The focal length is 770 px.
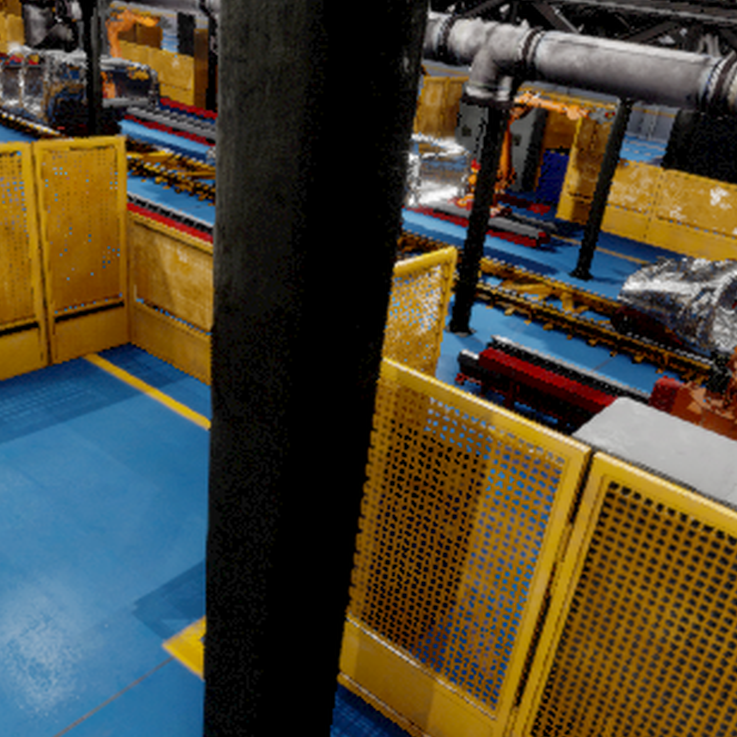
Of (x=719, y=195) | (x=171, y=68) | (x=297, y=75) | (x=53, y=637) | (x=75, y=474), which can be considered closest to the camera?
(x=297, y=75)

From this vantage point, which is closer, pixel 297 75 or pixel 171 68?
pixel 297 75

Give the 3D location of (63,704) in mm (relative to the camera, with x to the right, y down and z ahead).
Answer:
(-1759, 1952, 4410)

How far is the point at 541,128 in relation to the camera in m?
18.4

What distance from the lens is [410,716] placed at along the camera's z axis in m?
4.46

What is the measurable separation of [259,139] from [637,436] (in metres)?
2.26

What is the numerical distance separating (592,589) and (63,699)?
310 cm

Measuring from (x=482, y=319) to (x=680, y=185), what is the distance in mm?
6928

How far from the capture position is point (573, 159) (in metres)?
16.3

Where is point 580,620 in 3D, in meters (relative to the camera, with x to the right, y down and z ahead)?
(1.00, 1.18, 3.51)

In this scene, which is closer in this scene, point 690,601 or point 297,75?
point 297,75

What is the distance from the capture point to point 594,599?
343 centimetres

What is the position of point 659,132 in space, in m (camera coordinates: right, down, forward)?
(11.62, -9.33, 30.56)

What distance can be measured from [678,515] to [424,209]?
13.0 metres

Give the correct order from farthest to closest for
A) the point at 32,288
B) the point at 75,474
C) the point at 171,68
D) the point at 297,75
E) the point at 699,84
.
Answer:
the point at 171,68 → the point at 32,288 → the point at 699,84 → the point at 75,474 → the point at 297,75

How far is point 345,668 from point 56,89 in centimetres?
1515

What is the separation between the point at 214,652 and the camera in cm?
312

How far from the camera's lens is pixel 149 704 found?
14.7 feet

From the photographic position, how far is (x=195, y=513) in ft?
20.1

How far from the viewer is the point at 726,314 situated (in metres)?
10.7

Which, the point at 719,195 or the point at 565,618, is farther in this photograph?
the point at 719,195

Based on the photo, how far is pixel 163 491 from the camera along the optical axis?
635 centimetres

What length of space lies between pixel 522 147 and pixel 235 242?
1718 cm
